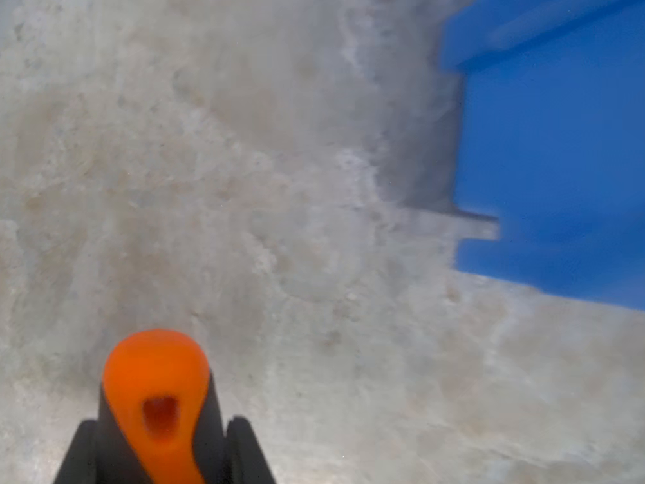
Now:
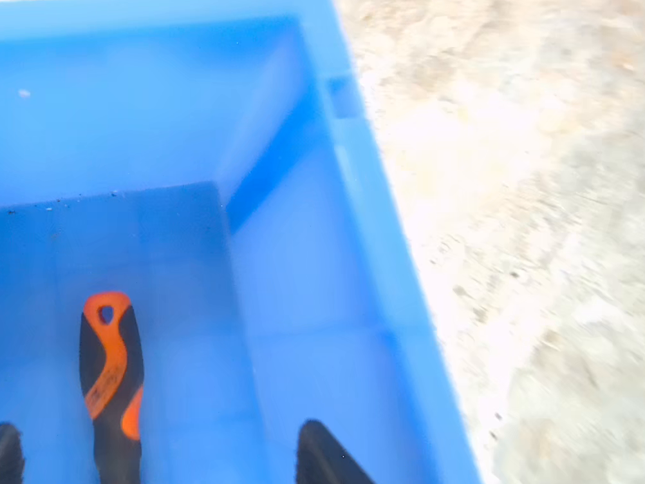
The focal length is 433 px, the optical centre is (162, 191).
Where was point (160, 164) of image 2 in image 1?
out of view
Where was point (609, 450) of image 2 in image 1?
out of view
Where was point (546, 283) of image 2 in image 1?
out of view
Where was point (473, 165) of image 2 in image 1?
out of view
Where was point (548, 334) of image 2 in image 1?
out of view
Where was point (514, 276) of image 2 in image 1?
out of view
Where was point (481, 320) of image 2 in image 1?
out of view
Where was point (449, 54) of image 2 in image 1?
out of view
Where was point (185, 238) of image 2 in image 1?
out of view
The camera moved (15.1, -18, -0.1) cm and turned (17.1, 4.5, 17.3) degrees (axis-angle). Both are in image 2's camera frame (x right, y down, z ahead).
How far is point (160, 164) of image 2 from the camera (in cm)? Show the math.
Same point in image 1: out of view, so can't triangulate
Depth ≈ 19.4 cm
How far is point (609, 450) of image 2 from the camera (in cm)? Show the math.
Same point in image 1: out of view, so can't triangulate
Depth ≈ 19.4 cm
